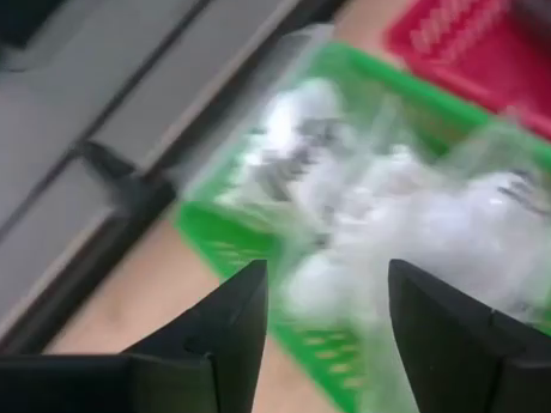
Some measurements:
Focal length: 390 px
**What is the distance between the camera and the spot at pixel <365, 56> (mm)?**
Its depth is about 169 mm.

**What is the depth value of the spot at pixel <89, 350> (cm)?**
I'd estimate 24.0 cm.

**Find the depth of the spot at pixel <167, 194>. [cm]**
I'd estimate 25.2 cm.

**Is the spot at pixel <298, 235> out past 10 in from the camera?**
No.

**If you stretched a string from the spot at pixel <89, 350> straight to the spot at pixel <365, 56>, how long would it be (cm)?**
Somewhere around 22.8 cm.

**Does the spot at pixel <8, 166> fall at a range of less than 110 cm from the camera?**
No.

